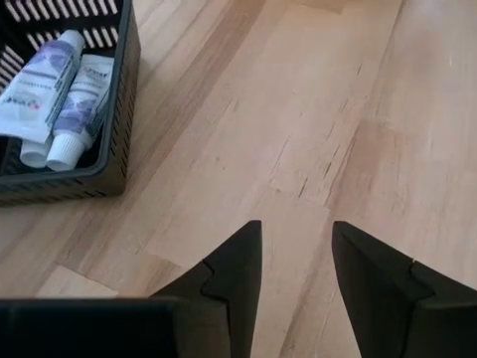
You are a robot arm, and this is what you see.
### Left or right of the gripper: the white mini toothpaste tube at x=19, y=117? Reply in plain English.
Left!

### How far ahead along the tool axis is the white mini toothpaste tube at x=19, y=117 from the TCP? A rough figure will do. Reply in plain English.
It's 93 mm.

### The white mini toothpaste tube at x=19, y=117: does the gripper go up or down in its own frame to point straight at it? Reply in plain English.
Move the gripper up.

